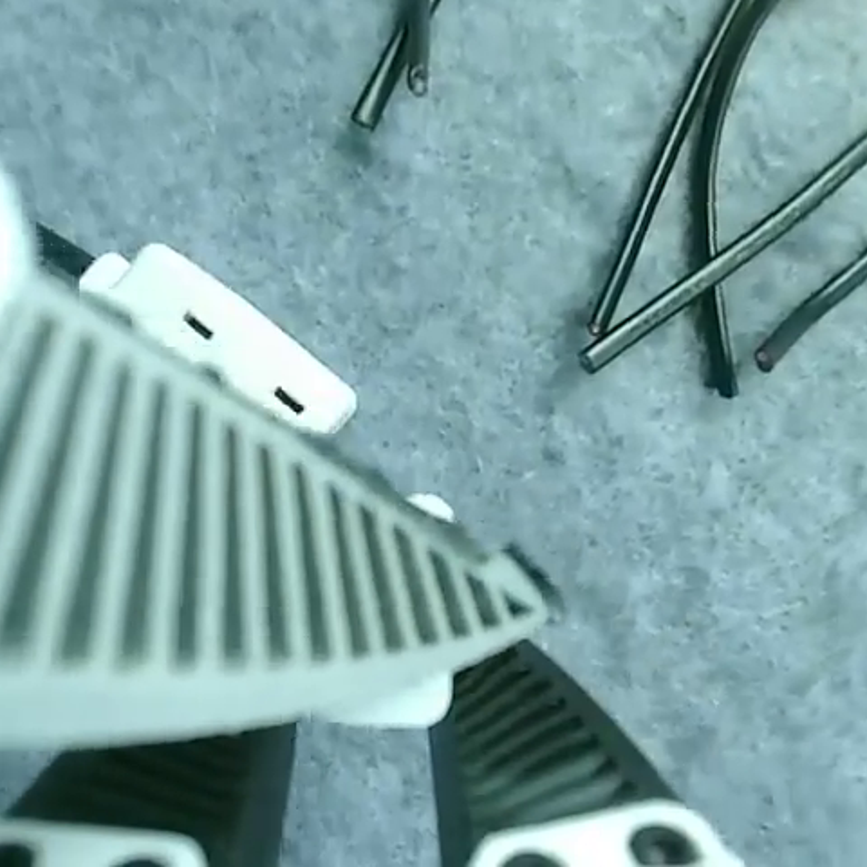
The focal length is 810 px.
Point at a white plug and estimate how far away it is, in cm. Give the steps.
Position in the image: (170, 297)
Opposite edges: (106, 256), (350, 418)
Size in the image = √((350 − 106)² + (418 − 256)²) = 293 px
Real size ≈ 5.6 cm
Depth = focal length × real size ÷ size in the image = 810 × 5.6 ÷ 293 = 15.5 cm
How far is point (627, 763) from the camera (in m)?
0.09
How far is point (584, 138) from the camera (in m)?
0.17
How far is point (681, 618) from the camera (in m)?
0.17
